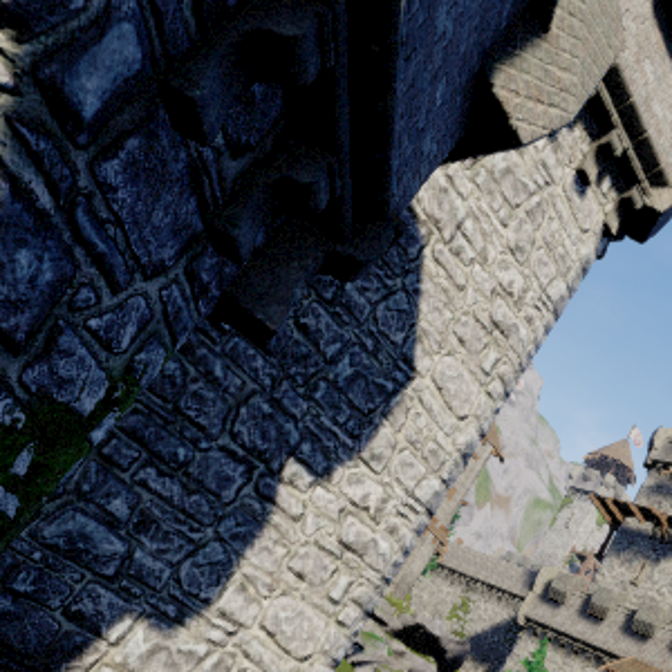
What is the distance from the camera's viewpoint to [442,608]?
63.8m

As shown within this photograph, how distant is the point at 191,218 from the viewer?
436cm

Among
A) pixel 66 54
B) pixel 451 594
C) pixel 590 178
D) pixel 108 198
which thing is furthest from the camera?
pixel 451 594

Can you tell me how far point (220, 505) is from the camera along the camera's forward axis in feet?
24.7

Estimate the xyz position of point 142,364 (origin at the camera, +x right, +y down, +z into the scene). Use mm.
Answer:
(-1186, 207, 4705)

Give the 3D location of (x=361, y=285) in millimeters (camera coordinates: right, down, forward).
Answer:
(342, -541, 8468)

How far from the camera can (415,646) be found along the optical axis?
4917 centimetres

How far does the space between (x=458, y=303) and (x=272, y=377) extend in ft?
9.34

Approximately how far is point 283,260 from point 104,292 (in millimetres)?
1657

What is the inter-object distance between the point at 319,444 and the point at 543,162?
5.20 m

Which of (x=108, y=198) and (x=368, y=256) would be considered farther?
(x=368, y=256)

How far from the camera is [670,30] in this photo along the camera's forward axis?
11.1 m

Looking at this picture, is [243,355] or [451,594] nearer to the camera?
[243,355]

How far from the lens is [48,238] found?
3.47 m

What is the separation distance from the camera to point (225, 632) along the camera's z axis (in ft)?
24.9

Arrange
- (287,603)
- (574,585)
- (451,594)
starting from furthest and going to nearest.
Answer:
(451,594) > (574,585) > (287,603)

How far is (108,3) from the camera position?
3.12m

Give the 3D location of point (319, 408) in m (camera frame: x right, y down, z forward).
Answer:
(-0.16, 0.86, 8.18)

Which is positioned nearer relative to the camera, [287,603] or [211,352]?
[211,352]

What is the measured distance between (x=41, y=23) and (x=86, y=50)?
0.22 meters

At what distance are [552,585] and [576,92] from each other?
40903 mm

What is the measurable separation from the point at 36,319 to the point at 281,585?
522 centimetres

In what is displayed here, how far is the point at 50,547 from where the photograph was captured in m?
6.64
